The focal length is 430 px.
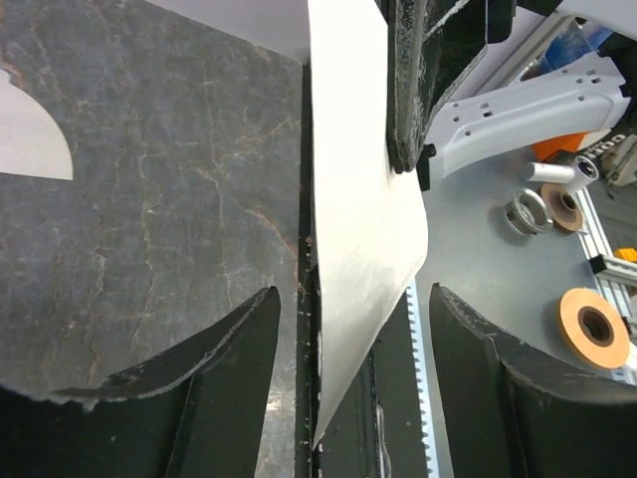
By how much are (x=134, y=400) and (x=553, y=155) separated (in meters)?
0.852

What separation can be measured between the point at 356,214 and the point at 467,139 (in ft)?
1.048

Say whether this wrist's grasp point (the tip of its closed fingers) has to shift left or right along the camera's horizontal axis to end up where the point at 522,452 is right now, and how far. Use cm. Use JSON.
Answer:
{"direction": "right", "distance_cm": 1.8}

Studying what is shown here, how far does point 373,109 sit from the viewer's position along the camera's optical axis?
112 millimetres

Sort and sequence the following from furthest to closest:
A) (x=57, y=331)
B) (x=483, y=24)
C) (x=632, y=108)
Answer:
(x=632, y=108) > (x=57, y=331) > (x=483, y=24)

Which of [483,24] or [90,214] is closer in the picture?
[483,24]

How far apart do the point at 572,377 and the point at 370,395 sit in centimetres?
37.7

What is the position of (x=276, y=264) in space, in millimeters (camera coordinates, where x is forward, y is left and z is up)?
(455, 43, -26)

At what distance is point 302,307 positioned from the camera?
1.461ft

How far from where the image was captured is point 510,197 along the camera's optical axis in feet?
2.249

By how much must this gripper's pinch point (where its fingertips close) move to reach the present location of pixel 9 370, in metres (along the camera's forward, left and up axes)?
(0.176, 0.231, -0.075)

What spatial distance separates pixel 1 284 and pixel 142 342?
111 mm

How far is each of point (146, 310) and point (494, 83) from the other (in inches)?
24.95

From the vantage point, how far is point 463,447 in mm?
99

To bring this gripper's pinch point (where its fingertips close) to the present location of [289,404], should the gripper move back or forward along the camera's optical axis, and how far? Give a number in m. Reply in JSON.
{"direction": "forward", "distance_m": 0.241}

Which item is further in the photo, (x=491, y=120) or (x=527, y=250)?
(x=527, y=250)

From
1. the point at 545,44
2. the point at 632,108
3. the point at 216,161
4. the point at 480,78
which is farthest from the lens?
the point at 480,78

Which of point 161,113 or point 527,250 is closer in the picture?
point 161,113

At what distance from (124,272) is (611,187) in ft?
10.305

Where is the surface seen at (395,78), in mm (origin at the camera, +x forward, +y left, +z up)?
(116, -21, 44)

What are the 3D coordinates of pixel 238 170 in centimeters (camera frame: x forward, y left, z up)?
(49.2, 8.8, 7.6)

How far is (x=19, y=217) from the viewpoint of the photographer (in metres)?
0.378

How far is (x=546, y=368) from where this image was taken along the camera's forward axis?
0.243 ft

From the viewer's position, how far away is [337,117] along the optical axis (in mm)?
100

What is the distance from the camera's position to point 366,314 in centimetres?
11.6

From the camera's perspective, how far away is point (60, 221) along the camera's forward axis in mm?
389

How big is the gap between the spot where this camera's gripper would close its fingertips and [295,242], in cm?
33.1
